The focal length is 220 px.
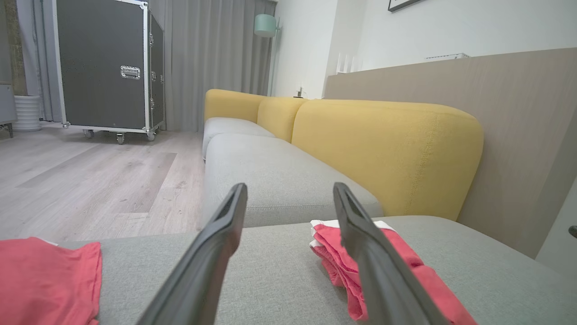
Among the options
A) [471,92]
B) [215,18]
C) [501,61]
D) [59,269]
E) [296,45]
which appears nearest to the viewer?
[59,269]

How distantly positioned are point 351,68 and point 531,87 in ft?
4.48

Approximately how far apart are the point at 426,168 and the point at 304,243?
54.3 cm

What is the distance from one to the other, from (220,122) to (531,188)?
2.06 metres

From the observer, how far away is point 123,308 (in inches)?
8.49

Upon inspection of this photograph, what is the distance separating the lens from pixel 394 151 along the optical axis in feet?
2.56

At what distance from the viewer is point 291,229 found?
0.42 m

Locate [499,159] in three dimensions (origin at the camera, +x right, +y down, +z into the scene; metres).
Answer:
(0.732, -0.047, 0.739)

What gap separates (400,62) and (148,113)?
222.9 cm

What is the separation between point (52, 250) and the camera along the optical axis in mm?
244

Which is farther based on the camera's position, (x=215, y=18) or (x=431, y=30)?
(x=215, y=18)

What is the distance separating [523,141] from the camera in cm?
67.8

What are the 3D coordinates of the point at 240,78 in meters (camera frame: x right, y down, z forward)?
(-0.743, -1.428, 3.334)

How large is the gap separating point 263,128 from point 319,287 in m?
2.16

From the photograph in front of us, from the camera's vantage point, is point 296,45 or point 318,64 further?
point 296,45

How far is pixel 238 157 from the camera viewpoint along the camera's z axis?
91.0 cm

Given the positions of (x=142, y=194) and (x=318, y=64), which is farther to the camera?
(x=318, y=64)

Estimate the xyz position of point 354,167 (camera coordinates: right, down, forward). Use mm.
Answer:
(288, -22, 964)

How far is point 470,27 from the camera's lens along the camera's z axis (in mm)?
1053

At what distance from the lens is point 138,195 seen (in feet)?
3.99

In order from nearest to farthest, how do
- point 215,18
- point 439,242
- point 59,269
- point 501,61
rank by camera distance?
point 59,269, point 439,242, point 501,61, point 215,18

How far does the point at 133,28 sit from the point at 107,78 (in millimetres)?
502

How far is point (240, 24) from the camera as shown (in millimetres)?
3115
